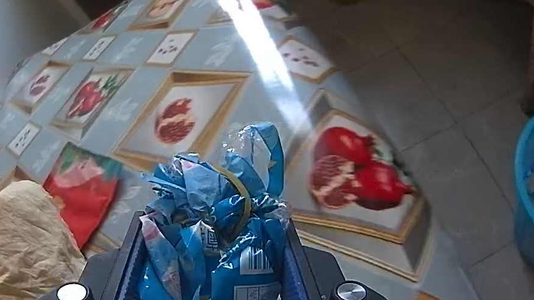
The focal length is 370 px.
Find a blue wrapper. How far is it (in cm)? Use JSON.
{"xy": [213, 230], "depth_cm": 10.2}
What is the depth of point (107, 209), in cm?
35.7
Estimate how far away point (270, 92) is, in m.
0.336
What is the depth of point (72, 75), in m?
0.614
